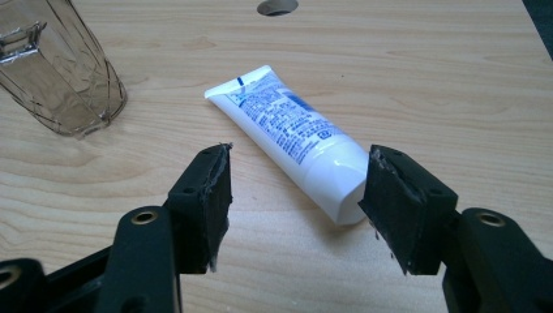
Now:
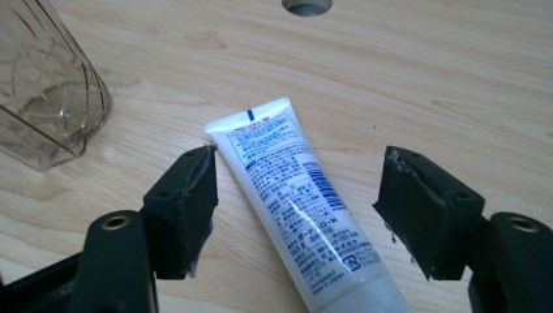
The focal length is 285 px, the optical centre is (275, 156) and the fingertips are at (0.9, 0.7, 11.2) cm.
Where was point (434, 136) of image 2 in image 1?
[392, 74]
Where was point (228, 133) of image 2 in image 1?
[225, 94]
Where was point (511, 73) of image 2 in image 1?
[450, 24]
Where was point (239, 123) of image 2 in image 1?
[232, 87]
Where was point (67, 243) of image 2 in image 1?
[101, 190]
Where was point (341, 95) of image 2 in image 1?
[312, 60]
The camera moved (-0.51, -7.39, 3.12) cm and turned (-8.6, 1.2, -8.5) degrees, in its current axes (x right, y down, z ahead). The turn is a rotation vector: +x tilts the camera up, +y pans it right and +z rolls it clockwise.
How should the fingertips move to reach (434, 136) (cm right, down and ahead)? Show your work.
Match in image 1: (392, 74)
Lens distortion: small
Without the rotation = (392, 74) rotated by (8.6, -1.2, 8.5) degrees = (405, 45)
Disparity in y = 45 - 136 = -91 px
Pixels from centre = 45 - 156 = -111 px
Depth = (focal length × move down - pixels from centre × move ahead) / disparity = (285 × (-7.39) - (-111) × 3.12) / (-91) = (-2106.15 - (-346.32)) / (-91) = -1759.83 / (-91) = 19.3 cm
Right of the camera = (x - centre x) × depth / focal length = (434 - 275) × 19.3 / 285 = 10.8 cm
Down from the camera = (y - centre y) × depth / focal length = (136 - 156) × 19.3 / 285 = -1.4 cm
From the fingertips = (right, down, depth) - fingertips = (10.8, -1.4, 19.3) - (0.9, 0.7, 11.2) = (9.9, -2.1, 8.1) cm
Between the fingers? no
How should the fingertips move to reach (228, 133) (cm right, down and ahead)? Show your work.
Match in image 1: (225, 94)
Lens distortion: small
Without the rotation = (225, 94) rotated by (8.6, -1.2, 8.5) degrees = (230, 39)
Disparity in y = 39 - 133 = -94 px
Pixels from centre = 39 - 156 = -117 px
Depth = (focal length × move down - pixels from centre × move ahead) / disparity = (285 × (-7.39) - (-117) × 3.12) / (-94) = (-2106.15 - (-365.04)) / (-94) = -1741.11 / (-94) = 18.5 cm
Right of the camera = (x - centre x) × depth / focal length = (228 - 275) × 18.5 / 285 = -3.1 cm
Down from the camera = (y - centre y) × depth / focal length = (133 - 156) × 18.5 / 285 = -1.5 cm
From the fingertips = (right, down, depth) - fingertips = (-3.1, -1.5, 18.5) - (0.9, 0.7, 11.2) = (-4.0, -2.2, 7.3) cm
Between the fingers? no
